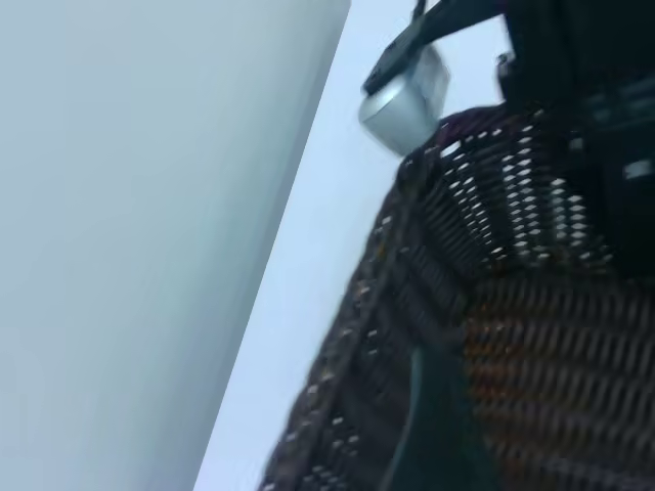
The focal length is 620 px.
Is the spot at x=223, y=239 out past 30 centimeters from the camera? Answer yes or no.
Yes

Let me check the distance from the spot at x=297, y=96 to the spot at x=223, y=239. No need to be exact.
19 centimeters

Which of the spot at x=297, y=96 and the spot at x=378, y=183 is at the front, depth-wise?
The spot at x=378, y=183

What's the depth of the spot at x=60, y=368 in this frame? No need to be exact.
47 centimeters

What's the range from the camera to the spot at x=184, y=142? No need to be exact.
55 centimeters

